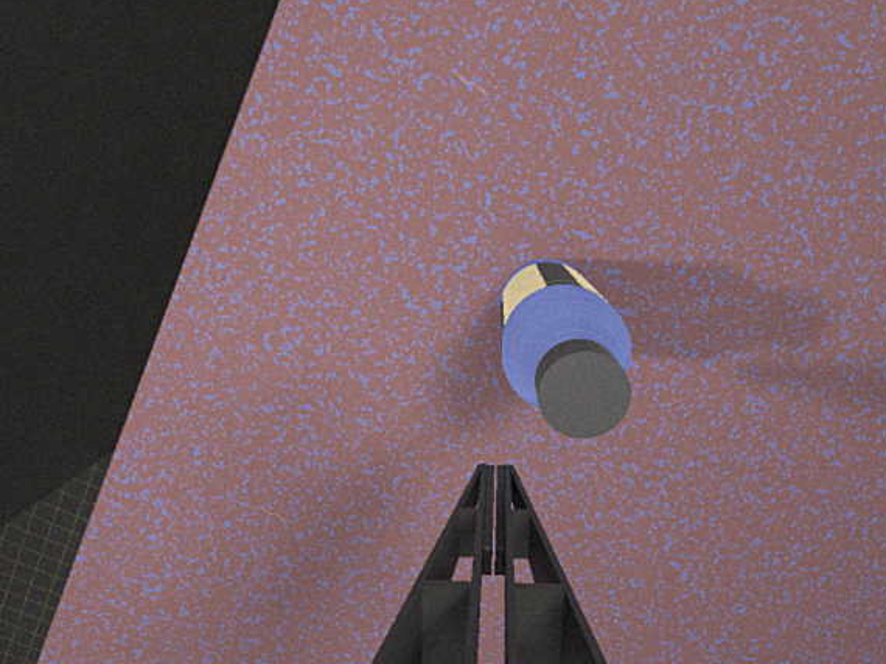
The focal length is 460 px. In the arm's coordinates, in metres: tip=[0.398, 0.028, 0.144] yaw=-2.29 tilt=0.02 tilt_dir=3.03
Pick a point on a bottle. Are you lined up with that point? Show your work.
Bottle: pixel (565, 349)
Where the gripper would land: (495, 341)
Offset right in the image ≈ 0.022 m
Offset up in the image ≈ 0.039 m
Image right, in the arm's axes = (cos(yaw), sin(yaw)) = (cos(-2.29), sin(-2.29)) = (-0.659, -0.752)
Image up, in the arm's axes = (-sin(yaw), cos(yaw)) = (0.752, -0.659)
Move = offset right × image right + offset up × image up = 0.022 × (-0.659, -0.752) + 0.039 × (0.752, -0.659) = (0.015, -0.042) m
New position = tip + move = (0.398, 0.028) + (0.015, -0.042) = (0.413, -0.014) m
Distance to move = √(0.015² + (-0.042)²) = 0.045 m
Lined up (within 0.02 m)? 0.045 ≥ 0.02, so no
